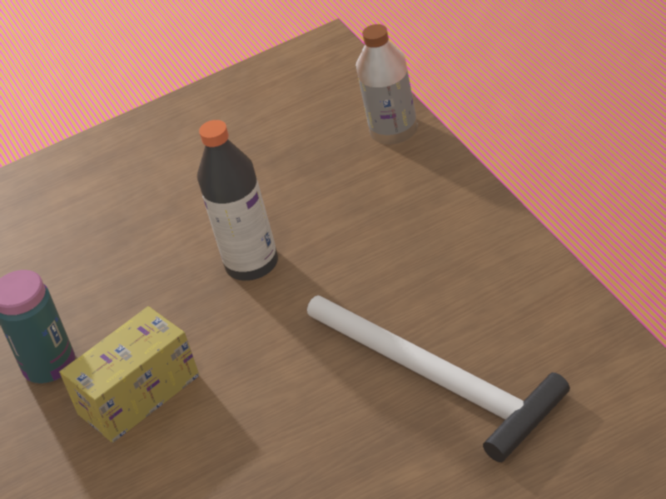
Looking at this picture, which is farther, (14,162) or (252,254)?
(14,162)

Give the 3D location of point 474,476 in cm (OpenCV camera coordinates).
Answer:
(14.0, 22.5, 161.3)

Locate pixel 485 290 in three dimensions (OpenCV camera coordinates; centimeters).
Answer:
(16.9, 4.5, 179.9)

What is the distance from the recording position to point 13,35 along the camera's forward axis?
3.536 m

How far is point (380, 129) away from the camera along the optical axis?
2.003m

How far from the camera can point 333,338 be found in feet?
5.862

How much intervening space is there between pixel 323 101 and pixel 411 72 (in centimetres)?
110.6

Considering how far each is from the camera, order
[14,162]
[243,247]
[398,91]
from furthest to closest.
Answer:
1. [14,162]
2. [398,91]
3. [243,247]

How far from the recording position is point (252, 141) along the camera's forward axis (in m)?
2.068

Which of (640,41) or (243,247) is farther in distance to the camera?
(640,41)

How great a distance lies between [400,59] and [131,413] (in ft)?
1.791

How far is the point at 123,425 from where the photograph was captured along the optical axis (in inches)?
68.14

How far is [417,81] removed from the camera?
316.0 centimetres

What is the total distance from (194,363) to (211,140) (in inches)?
9.53

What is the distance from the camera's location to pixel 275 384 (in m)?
1.752

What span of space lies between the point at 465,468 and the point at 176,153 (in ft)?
2.162

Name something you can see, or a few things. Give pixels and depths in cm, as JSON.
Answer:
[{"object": "hammer", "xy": [453, 378], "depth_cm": 168.1}, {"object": "box", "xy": [130, 373], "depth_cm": 170.4}]

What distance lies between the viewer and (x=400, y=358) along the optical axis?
1.723m
